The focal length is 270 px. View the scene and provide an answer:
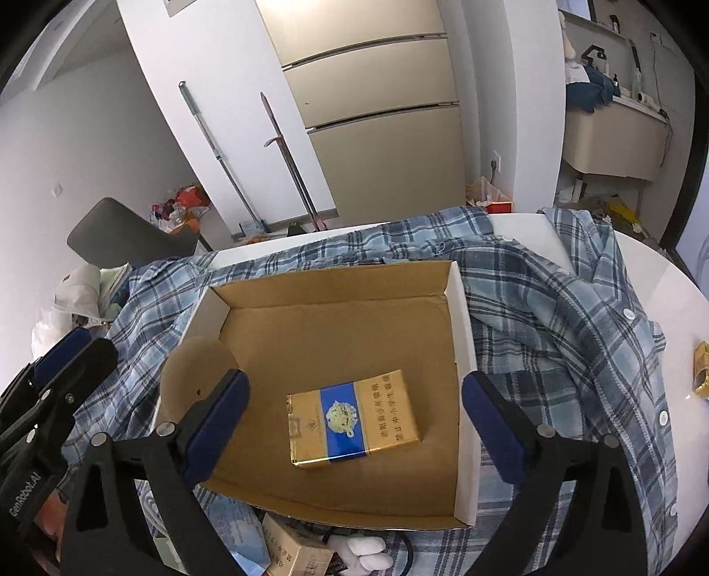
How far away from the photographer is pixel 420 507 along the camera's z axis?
0.428 feet

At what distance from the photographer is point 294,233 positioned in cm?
163.0

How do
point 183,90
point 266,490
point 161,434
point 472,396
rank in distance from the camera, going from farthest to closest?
point 183,90 → point 266,490 → point 472,396 → point 161,434

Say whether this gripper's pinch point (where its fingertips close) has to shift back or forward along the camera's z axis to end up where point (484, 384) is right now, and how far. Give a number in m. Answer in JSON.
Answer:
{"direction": "back", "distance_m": 0.036}

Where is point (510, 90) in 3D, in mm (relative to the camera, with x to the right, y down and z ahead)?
(592, -777, 676)

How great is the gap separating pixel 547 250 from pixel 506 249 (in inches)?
3.11

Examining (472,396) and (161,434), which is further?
(472,396)

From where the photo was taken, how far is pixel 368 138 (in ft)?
2.651

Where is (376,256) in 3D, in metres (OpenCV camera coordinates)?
(0.023, -0.039, 0.263)

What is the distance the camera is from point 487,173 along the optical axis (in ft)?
4.048

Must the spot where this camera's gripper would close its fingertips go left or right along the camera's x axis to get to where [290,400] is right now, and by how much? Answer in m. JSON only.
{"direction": "left", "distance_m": 0.046}

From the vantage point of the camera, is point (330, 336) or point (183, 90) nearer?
point (330, 336)

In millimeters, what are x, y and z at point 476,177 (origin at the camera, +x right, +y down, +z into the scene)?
(716, -695, 1370)

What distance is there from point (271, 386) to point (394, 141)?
869 mm

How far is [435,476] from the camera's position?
0.142 m

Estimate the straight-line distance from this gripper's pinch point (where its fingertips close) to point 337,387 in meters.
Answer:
0.058

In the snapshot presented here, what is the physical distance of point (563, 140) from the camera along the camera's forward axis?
802 mm

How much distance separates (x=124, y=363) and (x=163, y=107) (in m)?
1.635

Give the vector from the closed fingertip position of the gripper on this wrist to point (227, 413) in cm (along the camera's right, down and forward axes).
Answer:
(-4.8, 0.7, -4.2)

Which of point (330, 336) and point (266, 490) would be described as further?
point (330, 336)

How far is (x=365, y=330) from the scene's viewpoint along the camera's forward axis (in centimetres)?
22.6

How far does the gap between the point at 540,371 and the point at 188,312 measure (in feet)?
1.247

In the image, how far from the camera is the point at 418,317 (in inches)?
8.69

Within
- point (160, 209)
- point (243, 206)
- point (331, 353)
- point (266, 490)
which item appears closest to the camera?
point (266, 490)

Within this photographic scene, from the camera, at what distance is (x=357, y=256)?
0.272 metres

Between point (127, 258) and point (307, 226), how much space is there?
3.770ft

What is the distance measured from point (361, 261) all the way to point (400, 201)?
834 mm
